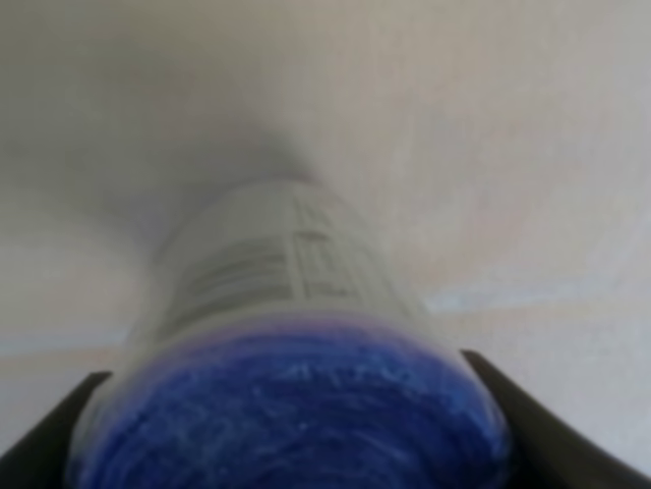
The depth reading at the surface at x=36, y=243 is 21.2 centimeters.
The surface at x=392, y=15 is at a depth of 19.8 centimeters.
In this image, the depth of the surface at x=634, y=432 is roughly 24.9 centimeters.
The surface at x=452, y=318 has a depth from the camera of 23.0 centimeters.
